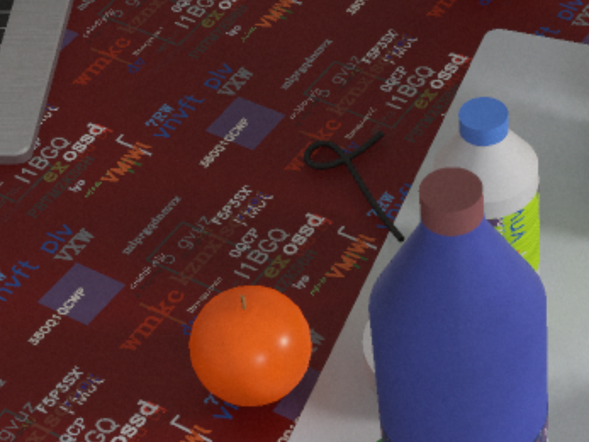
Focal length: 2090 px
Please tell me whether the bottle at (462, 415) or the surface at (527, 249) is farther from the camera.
The surface at (527, 249).
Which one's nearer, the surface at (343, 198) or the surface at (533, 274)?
The surface at (533, 274).
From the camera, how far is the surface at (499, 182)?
Roughly 1.26 meters.
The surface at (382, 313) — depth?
Roughly 1.01 meters.
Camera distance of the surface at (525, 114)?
Roughly 1.46 meters.
